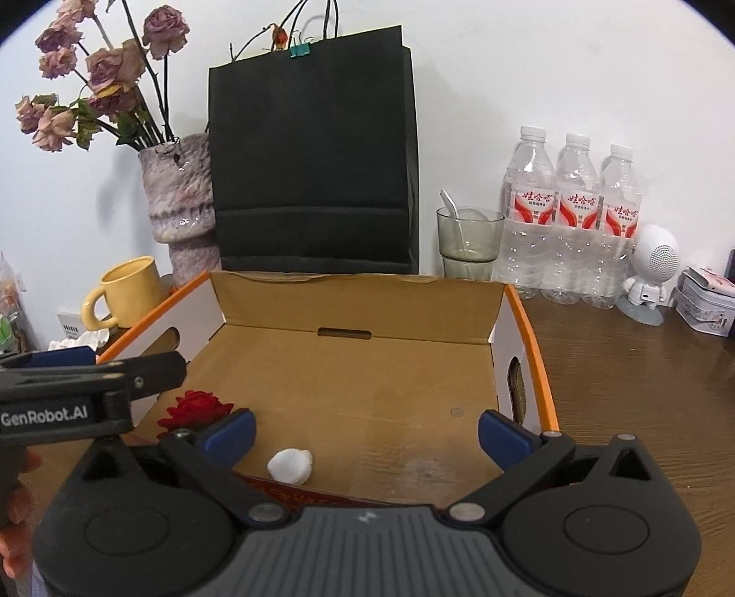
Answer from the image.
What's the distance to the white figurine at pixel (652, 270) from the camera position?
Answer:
The depth at the white figurine at pixel (652, 270) is 33.5cm.
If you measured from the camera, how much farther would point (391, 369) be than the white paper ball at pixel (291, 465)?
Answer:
Seen from the camera, point (391, 369) lies further off than the white paper ball at pixel (291, 465) by about 10.1cm.
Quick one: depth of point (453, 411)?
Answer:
Point (453, 411) lies at roughly 26.7cm from the camera.
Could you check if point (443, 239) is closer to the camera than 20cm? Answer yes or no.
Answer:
No.
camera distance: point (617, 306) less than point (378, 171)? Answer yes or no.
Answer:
No.
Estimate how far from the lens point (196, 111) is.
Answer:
From where the picture was taken, point (196, 111) is about 42.9cm away.
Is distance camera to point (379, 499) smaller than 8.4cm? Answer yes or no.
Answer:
No.
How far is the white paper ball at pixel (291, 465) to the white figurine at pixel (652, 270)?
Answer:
Between the white paper ball at pixel (291, 465) and the white figurine at pixel (652, 270), the distance is 47.9cm.
